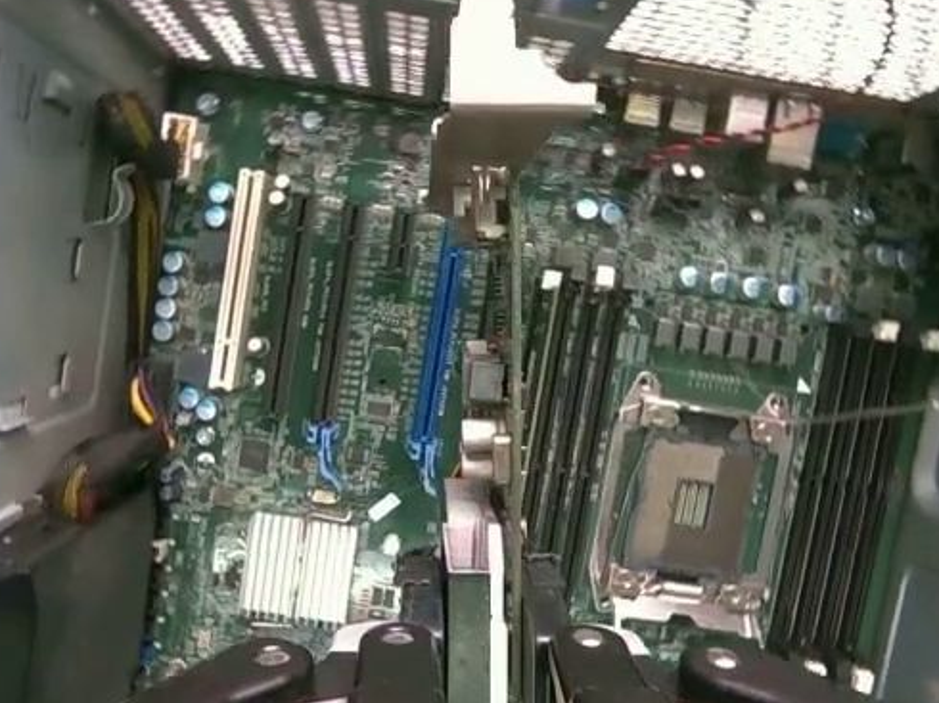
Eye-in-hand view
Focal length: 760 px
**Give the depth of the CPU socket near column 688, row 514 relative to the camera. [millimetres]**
Its depth is about 315 mm.

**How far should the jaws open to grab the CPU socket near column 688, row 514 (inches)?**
Probably around 3.0 in.

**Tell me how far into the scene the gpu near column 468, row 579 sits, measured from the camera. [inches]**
5.2 in from the camera.

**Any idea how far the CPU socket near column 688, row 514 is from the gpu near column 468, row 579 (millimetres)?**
My estimate is 211 mm.

